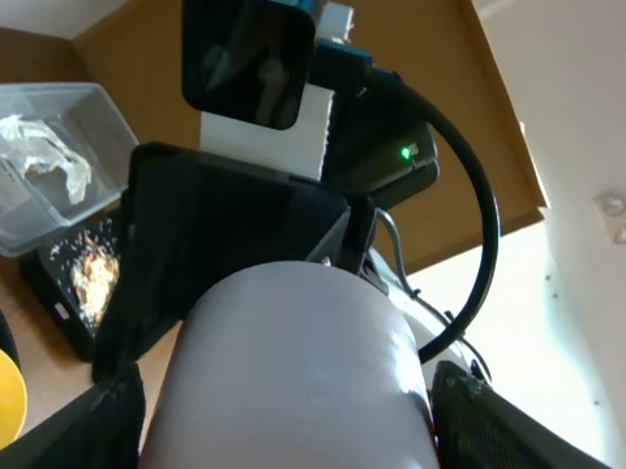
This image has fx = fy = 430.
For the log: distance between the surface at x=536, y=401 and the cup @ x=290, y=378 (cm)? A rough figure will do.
361 centimeters

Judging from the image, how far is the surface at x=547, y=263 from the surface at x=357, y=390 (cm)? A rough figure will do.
310 centimeters

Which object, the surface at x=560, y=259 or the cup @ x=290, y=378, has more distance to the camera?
The surface at x=560, y=259

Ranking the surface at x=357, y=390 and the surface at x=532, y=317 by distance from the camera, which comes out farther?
The surface at x=532, y=317

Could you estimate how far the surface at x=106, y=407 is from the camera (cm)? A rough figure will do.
7 centimeters

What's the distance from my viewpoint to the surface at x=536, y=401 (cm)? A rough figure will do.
309 centimeters

